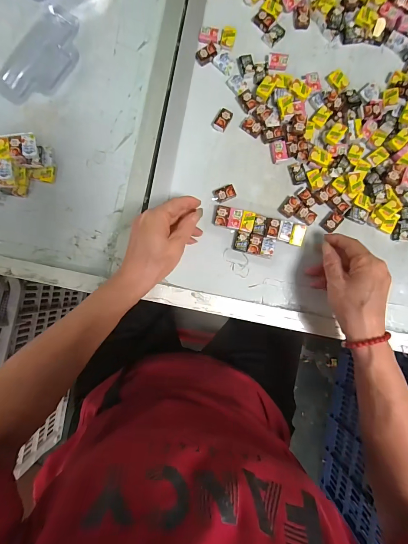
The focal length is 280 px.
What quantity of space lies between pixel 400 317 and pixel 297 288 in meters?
0.139

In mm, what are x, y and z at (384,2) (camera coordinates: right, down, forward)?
(230, -344, 379)

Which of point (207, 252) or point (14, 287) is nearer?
point (207, 252)

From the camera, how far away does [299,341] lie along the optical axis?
0.531m

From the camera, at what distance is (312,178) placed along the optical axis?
14.77 inches

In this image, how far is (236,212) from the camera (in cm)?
37.1

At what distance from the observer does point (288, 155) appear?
37.5cm

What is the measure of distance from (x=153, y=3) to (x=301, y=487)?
0.589 metres

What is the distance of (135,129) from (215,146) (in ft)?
0.365

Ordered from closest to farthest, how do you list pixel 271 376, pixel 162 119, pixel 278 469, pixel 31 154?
pixel 278 469 → pixel 31 154 → pixel 162 119 → pixel 271 376

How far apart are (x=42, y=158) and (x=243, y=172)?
26.0 centimetres

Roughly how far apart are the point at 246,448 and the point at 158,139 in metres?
0.377

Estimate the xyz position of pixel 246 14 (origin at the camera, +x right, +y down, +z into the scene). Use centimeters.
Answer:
(5.7, -34.3, 39.2)

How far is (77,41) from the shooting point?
0.387 m

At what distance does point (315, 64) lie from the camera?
0.396m

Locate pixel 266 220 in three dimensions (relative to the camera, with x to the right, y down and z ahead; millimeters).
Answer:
(80, -66, 369)

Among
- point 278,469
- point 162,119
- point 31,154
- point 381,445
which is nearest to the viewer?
point 278,469

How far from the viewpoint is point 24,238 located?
0.379 meters

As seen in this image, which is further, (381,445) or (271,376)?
(271,376)

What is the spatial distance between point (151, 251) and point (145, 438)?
174 mm

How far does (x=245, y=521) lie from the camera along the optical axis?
0.609ft

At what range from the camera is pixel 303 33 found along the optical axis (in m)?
0.391
